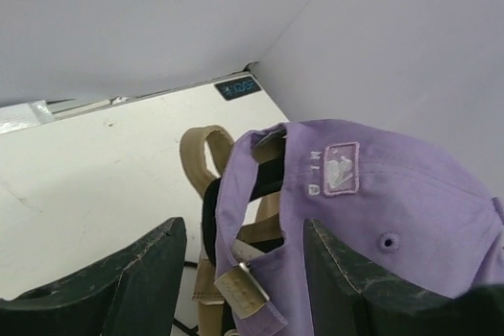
Input: Does the lavender hat lie closer than 49 mm to the tips of the claw? Return a boolean.
Output: false
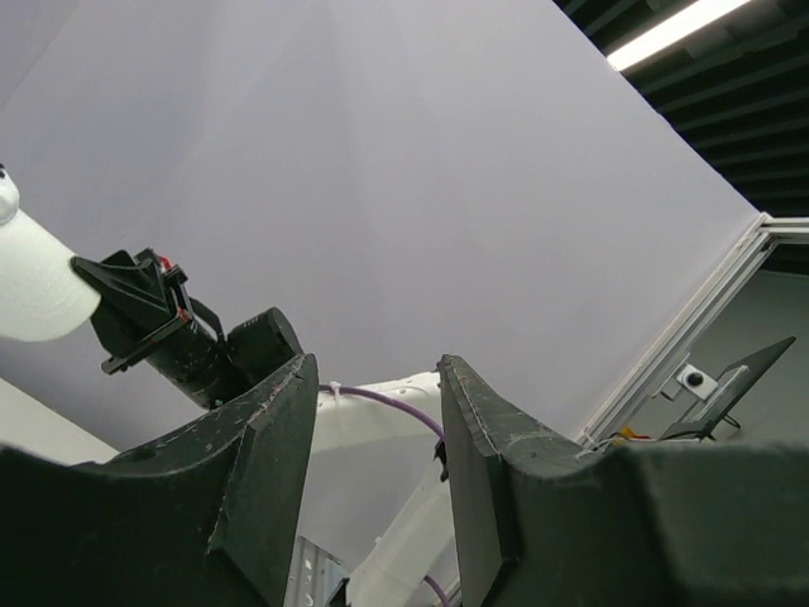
Input: Does the white cap at pixel (x=46, y=300) lie closer than 200 mm to the tips of the claw? Return a boolean.
Output: false
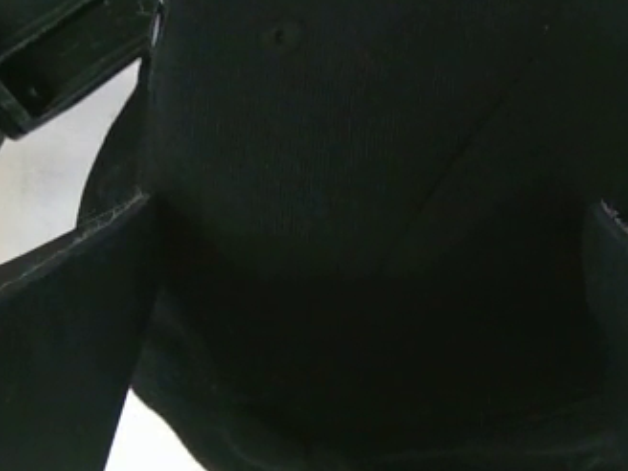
Input: Does the black hat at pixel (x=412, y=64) lie closer than 58 mm to the tips of the claw? Return a boolean.
Output: true
